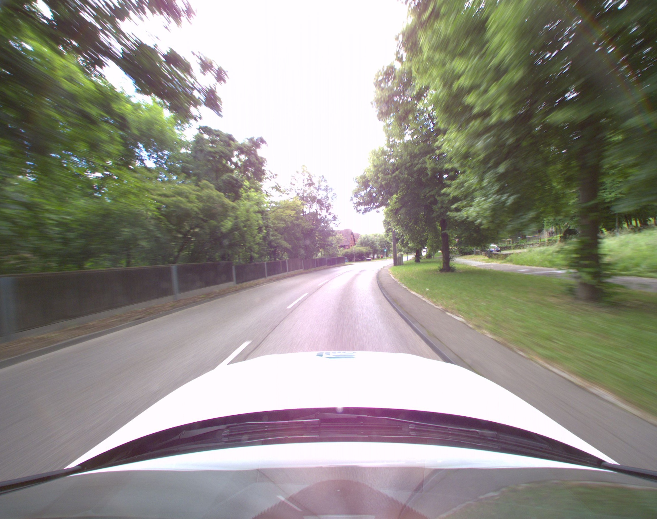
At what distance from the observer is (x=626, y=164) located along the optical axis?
3.62 metres

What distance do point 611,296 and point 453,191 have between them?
4.95 meters

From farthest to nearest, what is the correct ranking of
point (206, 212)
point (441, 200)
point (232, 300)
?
point (441, 200)
point (206, 212)
point (232, 300)

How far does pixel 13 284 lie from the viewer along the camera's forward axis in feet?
13.7

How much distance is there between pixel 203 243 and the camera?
40.8 feet

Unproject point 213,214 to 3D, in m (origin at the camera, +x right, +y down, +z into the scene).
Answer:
(-5.18, -1.86, 10.66)

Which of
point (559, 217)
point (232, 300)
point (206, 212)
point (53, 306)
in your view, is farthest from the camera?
point (206, 212)

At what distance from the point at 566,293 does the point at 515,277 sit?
16.2 feet

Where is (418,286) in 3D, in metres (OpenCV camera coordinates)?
(3.44, 1.12, 9.97)

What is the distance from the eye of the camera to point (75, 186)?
258 inches

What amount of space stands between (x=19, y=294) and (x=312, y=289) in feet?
28.9

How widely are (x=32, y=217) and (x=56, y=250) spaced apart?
5.35ft

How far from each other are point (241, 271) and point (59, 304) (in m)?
7.92

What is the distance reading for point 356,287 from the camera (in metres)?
12.3

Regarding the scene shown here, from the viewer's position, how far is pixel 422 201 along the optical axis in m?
12.5

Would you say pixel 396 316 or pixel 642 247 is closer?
pixel 396 316

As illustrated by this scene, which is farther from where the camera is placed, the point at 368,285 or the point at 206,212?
the point at 368,285

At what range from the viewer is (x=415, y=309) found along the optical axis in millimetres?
6485

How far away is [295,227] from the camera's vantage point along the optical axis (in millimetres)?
23572

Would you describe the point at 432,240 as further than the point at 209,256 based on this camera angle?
Yes

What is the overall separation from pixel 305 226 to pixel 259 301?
15018mm

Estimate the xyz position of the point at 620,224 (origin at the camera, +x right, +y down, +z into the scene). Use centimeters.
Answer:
(615, -70, 526)

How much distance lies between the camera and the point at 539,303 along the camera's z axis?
5651 millimetres
